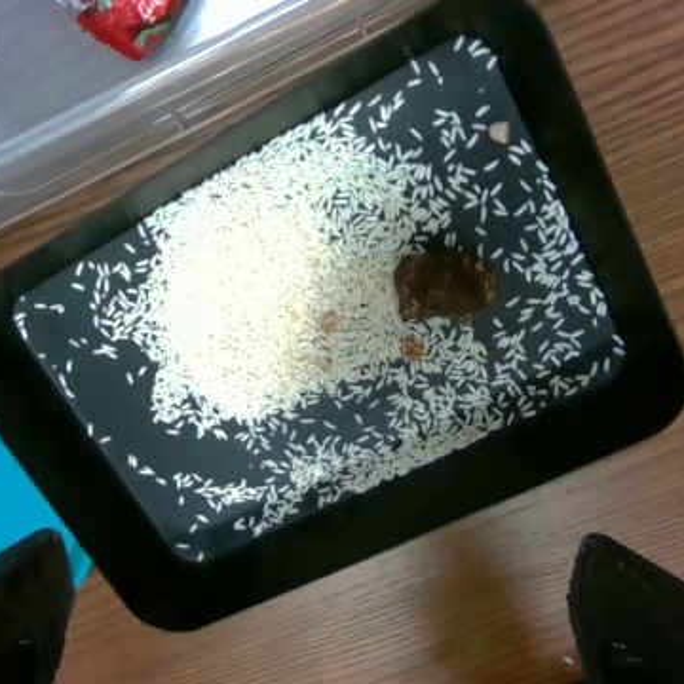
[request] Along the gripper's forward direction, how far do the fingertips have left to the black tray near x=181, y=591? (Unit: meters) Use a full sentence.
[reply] For the fingertips to be even with the black tray near x=181, y=591, the arm must advance 0.162m.
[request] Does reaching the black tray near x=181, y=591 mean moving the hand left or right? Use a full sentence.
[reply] To grasp the black tray near x=181, y=591, the jaws have to slide left.
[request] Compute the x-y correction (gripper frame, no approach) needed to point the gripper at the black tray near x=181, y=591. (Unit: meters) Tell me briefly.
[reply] Move the gripper 0.072m left and 0.179m down.
